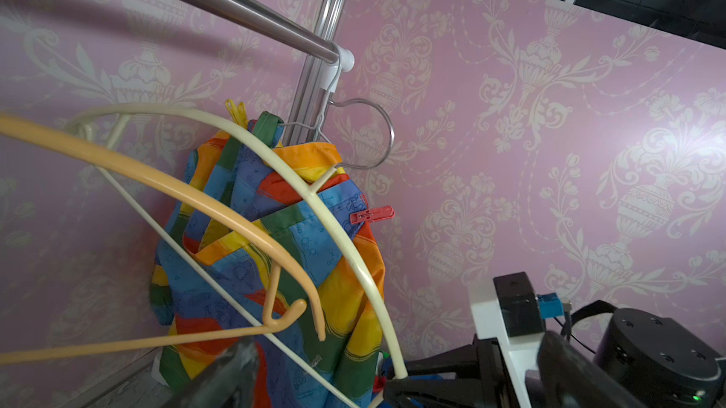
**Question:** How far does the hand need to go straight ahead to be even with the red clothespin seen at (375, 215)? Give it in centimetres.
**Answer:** 24.5 cm along the approach axis.

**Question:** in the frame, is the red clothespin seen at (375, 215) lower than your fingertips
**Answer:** No.

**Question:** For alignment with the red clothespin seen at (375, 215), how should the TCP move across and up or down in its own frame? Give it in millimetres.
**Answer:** Move 30 mm left and 110 mm down.

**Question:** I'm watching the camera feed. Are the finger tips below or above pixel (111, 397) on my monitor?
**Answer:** The finger tips appear above pixel (111, 397) in the image.

